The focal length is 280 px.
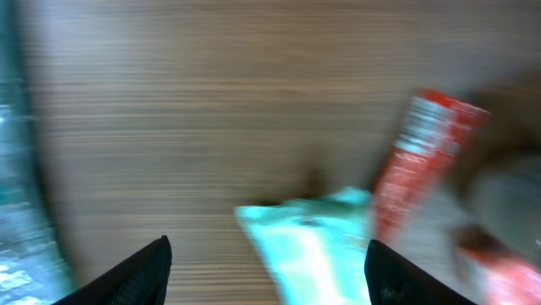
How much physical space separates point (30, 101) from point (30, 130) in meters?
0.02

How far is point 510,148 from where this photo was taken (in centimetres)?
18.4

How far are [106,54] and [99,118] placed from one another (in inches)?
1.60

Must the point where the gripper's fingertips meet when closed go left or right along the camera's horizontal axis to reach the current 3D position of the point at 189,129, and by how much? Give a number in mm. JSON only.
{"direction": "left", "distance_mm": 51}

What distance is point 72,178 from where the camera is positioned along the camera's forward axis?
0.627 ft

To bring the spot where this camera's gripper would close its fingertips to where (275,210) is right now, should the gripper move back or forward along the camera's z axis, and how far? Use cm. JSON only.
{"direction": "forward", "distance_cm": 9.3}

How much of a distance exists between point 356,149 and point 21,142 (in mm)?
220

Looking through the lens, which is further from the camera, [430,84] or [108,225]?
[108,225]

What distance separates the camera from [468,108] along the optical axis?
0.574 ft

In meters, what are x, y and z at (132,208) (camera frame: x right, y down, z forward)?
(-0.099, 0.042, 0.200)

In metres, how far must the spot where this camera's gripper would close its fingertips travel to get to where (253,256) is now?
0.13

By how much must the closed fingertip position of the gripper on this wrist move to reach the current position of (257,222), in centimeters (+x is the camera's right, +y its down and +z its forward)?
(-0.7, 1.4, 9.5)

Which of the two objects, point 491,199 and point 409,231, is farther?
point 409,231

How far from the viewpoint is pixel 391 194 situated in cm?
19.4

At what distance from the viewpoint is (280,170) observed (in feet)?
0.62

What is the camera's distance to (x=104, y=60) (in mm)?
164

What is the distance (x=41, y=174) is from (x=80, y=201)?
31mm

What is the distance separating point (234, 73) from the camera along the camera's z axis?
0.17 meters

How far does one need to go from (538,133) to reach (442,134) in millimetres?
65

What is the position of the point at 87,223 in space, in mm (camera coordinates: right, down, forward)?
(-135, 54, 204)

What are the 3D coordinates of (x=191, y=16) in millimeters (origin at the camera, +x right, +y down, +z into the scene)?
(-44, -78, 157)

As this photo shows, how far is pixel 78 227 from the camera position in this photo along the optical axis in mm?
205

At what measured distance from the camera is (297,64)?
0.17 meters

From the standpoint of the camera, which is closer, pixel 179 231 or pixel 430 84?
pixel 430 84

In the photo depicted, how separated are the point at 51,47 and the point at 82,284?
184 mm
